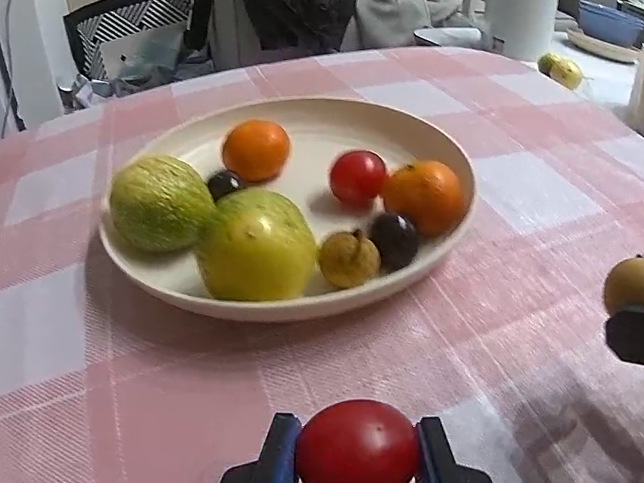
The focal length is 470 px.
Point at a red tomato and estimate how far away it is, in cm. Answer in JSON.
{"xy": [359, 450], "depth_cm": 10.2}
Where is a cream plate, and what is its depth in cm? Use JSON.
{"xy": [325, 125], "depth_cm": 33.1}
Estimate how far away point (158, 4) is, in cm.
143.6
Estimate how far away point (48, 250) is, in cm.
25.5
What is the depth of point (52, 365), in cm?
19.4
